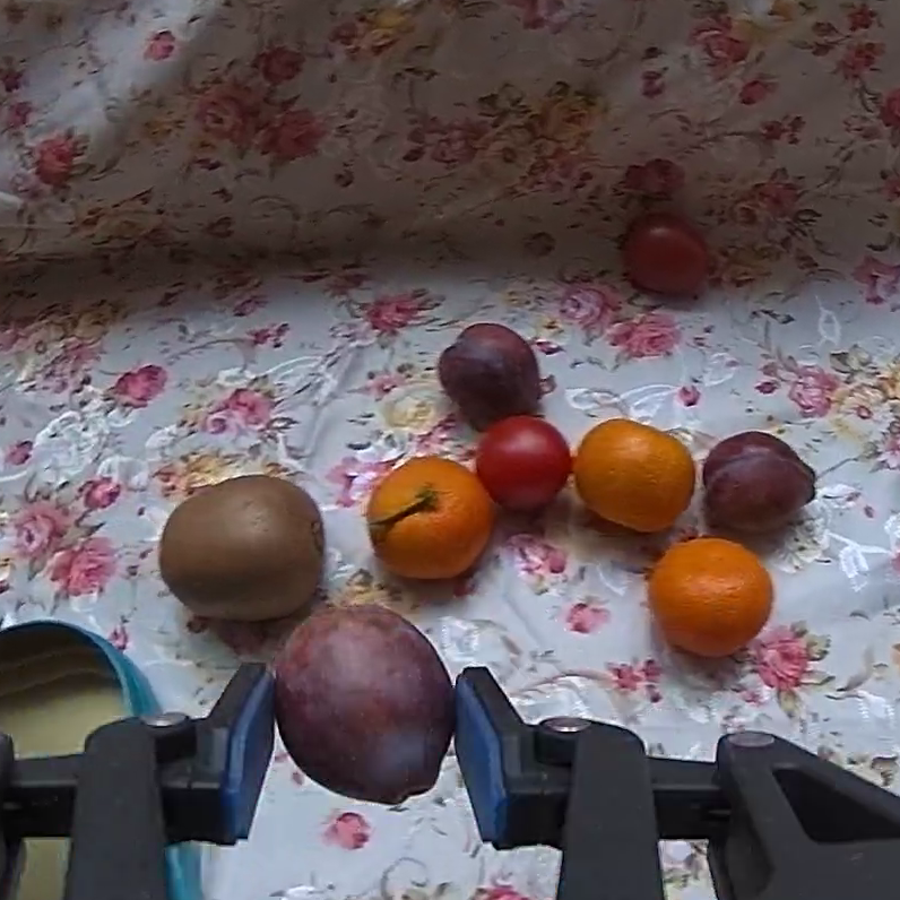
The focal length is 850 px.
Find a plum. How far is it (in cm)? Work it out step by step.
Position in the image: (365, 718)
Opposite edges: (360, 606), (369, 802)
Apparent size = sqrt((369 - 360)**2 + (802 - 606)**2) = 196 px
Actual size ~ 3.1 cm
Distance from the camera = focal length * actual size / apparent size = 850 * 3.1 / 196 = 13.4 cm
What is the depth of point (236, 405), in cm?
35.6
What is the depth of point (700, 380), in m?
0.325
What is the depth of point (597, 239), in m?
0.368
